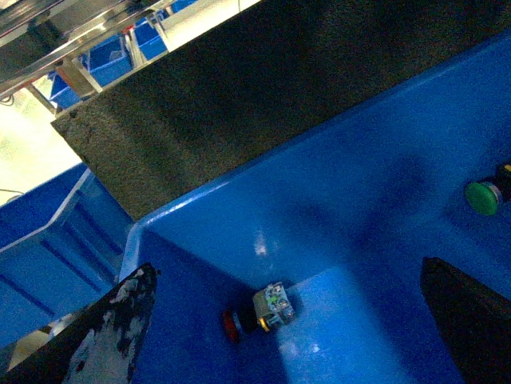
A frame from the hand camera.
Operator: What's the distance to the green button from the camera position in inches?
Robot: 13.3 inches
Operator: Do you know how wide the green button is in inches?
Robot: 1.0 inches
